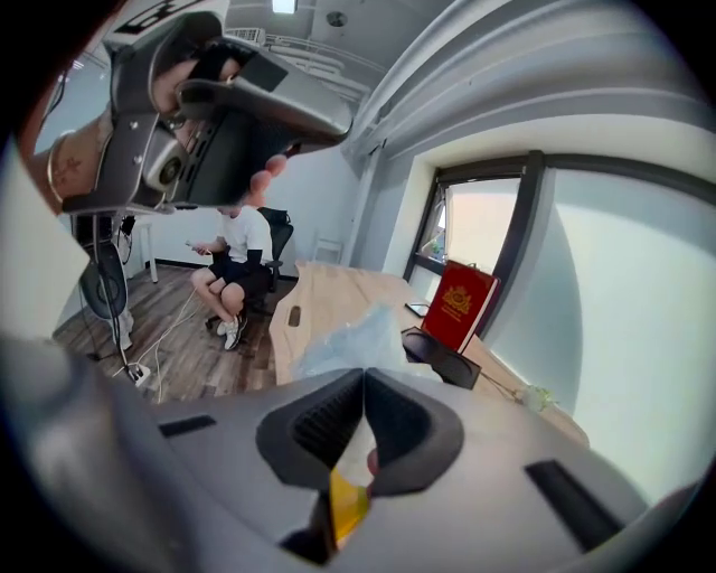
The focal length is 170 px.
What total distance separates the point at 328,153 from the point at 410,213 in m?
1.482

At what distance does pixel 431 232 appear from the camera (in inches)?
60.61

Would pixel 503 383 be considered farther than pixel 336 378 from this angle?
Yes

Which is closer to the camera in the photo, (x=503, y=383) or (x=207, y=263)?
(x=503, y=383)

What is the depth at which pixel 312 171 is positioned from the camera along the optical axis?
194.7 centimetres

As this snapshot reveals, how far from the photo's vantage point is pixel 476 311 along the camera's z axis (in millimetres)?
411

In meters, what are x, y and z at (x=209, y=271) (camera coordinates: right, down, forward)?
(-1.007, -0.083, 0.882)

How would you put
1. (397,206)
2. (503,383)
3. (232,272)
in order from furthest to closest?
(397,206), (232,272), (503,383)

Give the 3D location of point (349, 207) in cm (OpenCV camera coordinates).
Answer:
(-18.5, -108.7, 226.4)

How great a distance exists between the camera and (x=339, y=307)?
61.2cm

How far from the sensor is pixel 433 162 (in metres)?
1.273

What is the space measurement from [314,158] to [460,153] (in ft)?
5.859

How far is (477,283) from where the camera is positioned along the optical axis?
1.366 feet

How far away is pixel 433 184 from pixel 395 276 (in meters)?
1.002

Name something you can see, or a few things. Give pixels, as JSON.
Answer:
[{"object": "crumpled white papery wad", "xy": [347, 335]}]

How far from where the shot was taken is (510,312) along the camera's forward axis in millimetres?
772

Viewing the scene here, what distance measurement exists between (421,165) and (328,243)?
1555mm

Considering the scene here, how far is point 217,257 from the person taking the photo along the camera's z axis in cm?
106.6
